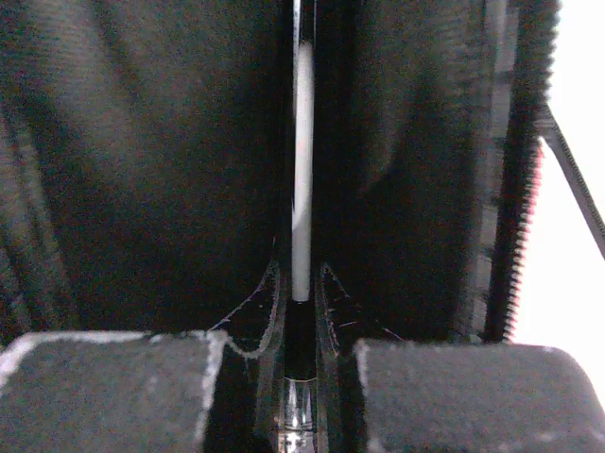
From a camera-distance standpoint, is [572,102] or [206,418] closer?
[206,418]

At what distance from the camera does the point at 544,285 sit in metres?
0.198

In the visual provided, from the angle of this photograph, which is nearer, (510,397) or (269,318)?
(510,397)

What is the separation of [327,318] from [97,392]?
0.063 m

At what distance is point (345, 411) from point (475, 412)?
0.044 feet

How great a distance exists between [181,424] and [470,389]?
0.95 inches

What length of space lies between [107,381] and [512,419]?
0.034 metres

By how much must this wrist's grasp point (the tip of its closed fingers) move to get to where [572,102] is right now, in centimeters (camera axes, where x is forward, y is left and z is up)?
(4.3, -14.1, 8.4)

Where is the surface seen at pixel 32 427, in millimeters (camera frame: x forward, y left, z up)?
(30, 22, -16)

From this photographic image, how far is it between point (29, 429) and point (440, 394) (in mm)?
34

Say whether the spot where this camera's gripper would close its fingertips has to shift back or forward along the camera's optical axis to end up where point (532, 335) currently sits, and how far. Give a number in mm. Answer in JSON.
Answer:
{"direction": "forward", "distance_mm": 52}

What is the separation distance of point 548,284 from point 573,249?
0.022 m

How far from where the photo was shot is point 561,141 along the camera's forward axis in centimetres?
19.3

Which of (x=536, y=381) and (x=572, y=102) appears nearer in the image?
(x=536, y=381)

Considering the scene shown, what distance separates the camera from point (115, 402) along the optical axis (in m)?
0.031

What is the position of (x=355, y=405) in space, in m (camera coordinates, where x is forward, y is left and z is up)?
(0.032, -0.004, -0.015)

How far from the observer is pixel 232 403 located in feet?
0.114

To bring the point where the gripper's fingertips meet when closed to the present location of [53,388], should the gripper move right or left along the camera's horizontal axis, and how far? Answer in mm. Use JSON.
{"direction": "left", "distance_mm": 21}

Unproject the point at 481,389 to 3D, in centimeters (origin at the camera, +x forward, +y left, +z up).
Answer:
(3.1, -1.5, -1.4)

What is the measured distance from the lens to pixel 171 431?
0.097 feet

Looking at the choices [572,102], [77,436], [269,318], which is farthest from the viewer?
[572,102]

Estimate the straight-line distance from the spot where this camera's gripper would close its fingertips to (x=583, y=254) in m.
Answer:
0.155

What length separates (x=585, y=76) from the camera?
0.191 m

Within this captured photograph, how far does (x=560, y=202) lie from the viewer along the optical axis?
19.3 centimetres

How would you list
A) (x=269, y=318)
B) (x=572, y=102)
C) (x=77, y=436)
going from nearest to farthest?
1. (x=77, y=436)
2. (x=269, y=318)
3. (x=572, y=102)

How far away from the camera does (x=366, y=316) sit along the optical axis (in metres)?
0.091

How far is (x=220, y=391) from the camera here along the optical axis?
3.2 cm
